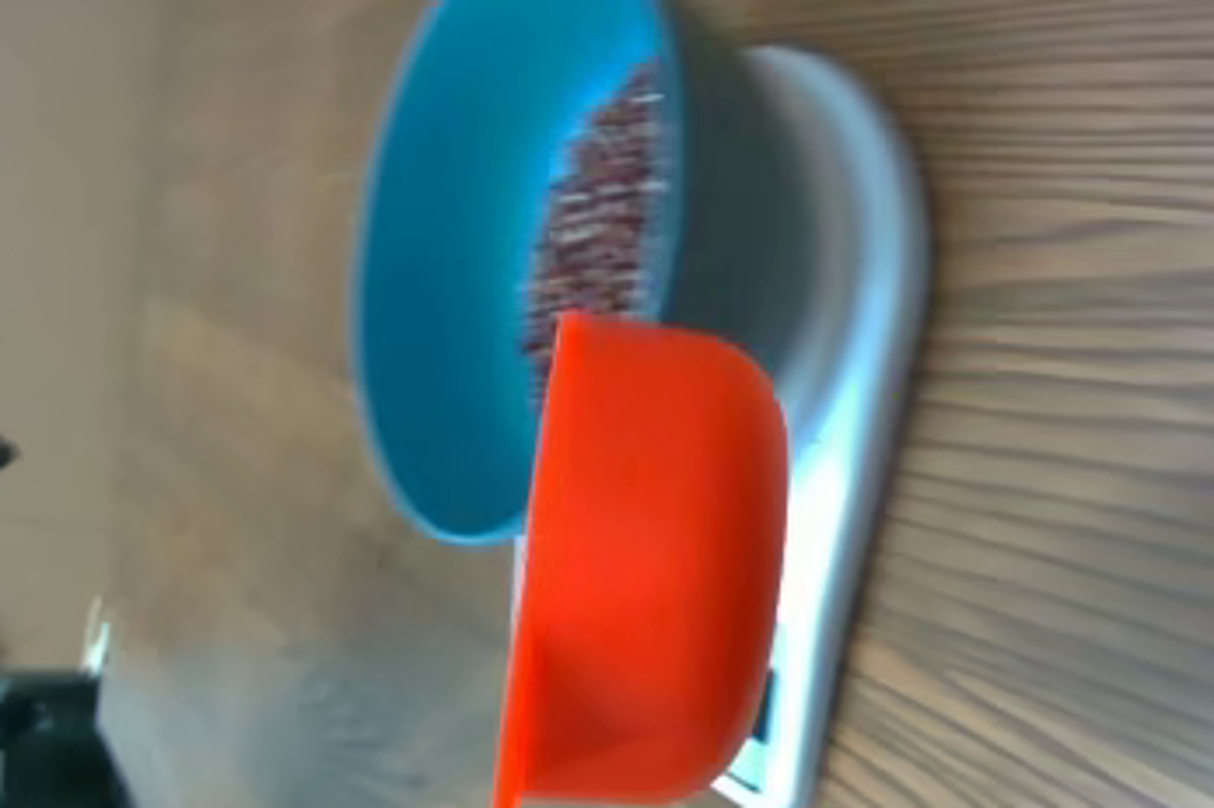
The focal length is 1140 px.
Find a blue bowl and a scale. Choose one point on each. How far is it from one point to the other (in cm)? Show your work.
Blue bowl: pixel (544, 22), depth ≈ 33.9 cm
Scale: pixel (841, 365), depth ≈ 30.4 cm
Gap across the image ≈ 13.5 cm
Depth gap = 33.9 - 30.4 = 3.5 cm
Total distance = √(gap across the image² + depth gap²) = √(13.5² + 3.5²) = 13.9 cm
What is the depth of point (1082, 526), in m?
0.273
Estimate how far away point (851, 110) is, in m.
0.308
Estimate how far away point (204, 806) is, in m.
0.840
